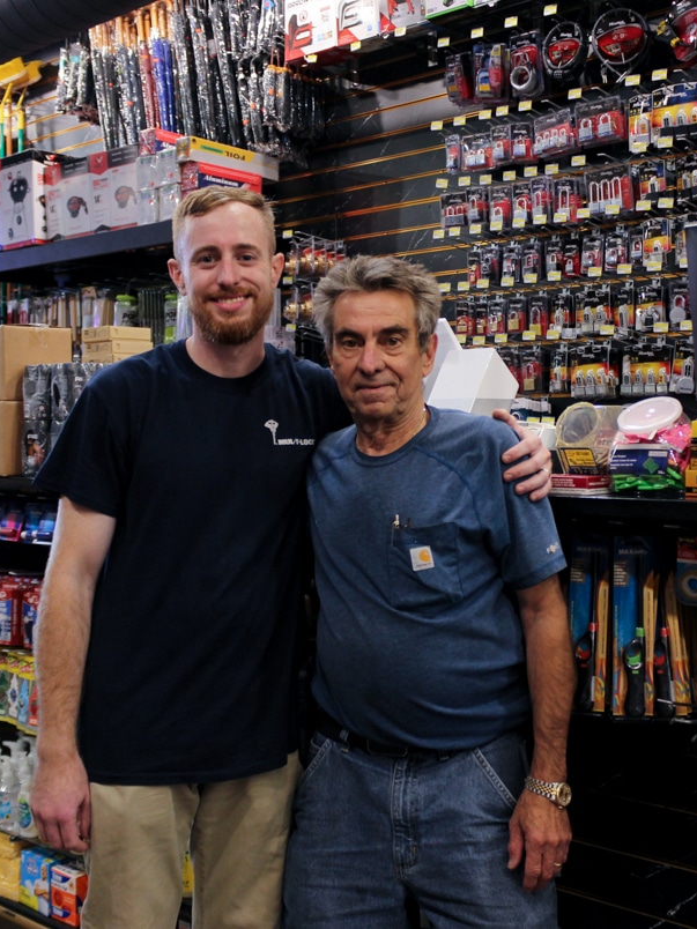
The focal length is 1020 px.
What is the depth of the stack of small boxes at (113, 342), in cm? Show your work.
Opposite edges: (81, 345), (153, 343)
Actual span: about 23.6 cm
Span in the image = sqrt((153 - 81)^2 + (345 - 343)^2) = 72 px
Distance = focal length * actual span / span in the image = 1020 * 23.6 / 72 = 334.3 cm
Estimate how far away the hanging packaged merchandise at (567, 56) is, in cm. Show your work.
Opposite edges: (564, 21), (564, 84)
Actual span: about 27.4 cm
Span in the image = 84 - 21 = 63 px
Distance = focal length * actual span / span in the image = 1020 * 27.4 / 63 = 443.6 cm
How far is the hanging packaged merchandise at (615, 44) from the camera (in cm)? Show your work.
Opposite edges: (618, 8), (618, 79)
Actual span: about 29.9 cm
Span in the image = 79 - 8 = 71 px
Distance = focal length * actual span / span in the image = 1020 * 29.9 / 71 = 429.5 cm
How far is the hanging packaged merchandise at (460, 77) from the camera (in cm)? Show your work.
Opposite edges: (454, 54), (462, 107)
Actual span: about 24.8 cm
Span in the image = sqrt((462 - 454)^2 + (107 - 54)^2) = 54 px
Distance = focal length * actual span / span in the image = 1020 * 24.8 / 54 = 468.4 cm
